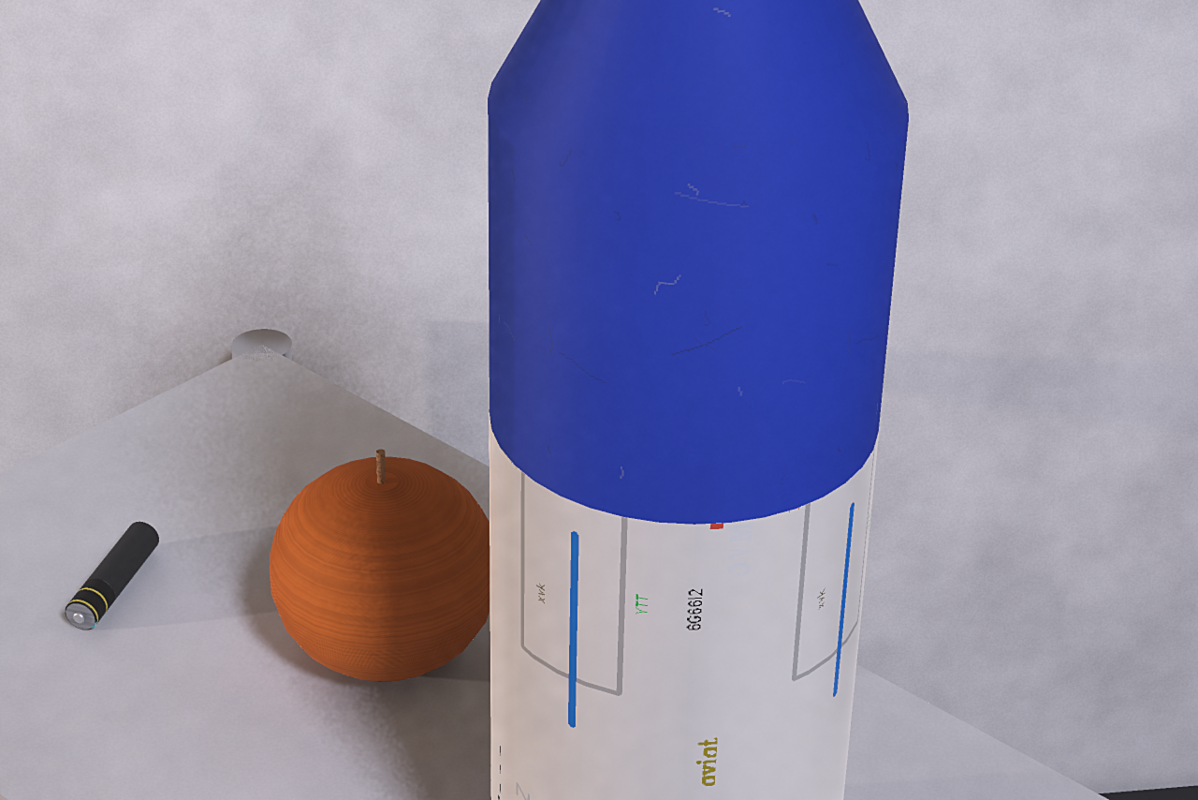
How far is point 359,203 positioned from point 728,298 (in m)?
0.410

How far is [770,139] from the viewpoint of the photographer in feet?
1.555

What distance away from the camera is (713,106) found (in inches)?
18.57

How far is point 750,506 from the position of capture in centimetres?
51.4

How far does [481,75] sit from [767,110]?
1.293 feet

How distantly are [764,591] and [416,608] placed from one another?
0.572ft

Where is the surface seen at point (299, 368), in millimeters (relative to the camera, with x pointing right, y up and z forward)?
(-106, 11, 858)

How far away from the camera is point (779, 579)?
0.528 meters

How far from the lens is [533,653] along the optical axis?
552 mm

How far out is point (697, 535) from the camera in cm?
51.6

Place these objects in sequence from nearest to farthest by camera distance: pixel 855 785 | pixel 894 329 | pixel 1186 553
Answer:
pixel 855 785 < pixel 894 329 < pixel 1186 553

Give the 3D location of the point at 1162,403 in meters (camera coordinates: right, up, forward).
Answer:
(0.226, -0.001, 0.975)

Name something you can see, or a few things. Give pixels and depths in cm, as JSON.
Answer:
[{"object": "battery", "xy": [111, 576], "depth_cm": 73.7}]

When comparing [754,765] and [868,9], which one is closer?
[754,765]

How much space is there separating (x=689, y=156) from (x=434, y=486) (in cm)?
24.2

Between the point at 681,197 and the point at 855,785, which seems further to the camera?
the point at 855,785

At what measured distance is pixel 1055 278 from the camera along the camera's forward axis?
3.070ft

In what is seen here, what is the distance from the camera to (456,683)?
71.2 cm
